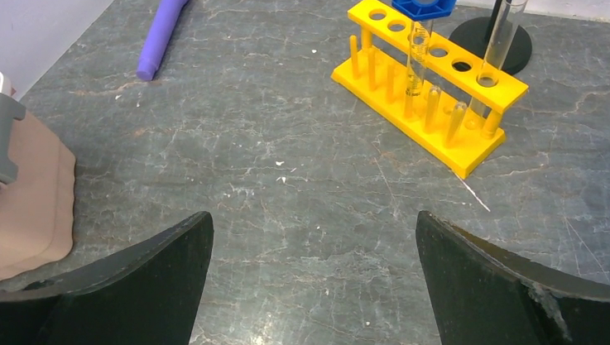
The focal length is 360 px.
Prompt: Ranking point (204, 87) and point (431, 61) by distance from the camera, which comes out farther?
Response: Point (204, 87)

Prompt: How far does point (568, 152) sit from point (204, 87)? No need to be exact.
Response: 20 inches

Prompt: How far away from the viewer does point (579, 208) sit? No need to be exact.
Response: 14 inches

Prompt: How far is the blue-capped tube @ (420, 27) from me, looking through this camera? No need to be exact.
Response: 13 inches

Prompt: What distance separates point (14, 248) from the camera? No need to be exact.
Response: 15 inches

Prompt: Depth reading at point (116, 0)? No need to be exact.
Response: 29 inches

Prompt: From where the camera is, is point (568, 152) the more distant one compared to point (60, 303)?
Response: Yes

